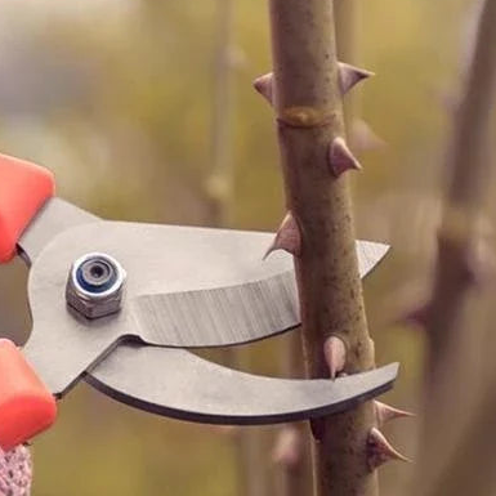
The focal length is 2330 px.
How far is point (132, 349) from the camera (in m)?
0.510
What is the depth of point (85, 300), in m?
0.507
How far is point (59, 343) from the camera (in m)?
0.510
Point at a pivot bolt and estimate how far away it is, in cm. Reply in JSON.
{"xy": [95, 285], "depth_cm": 51.0}
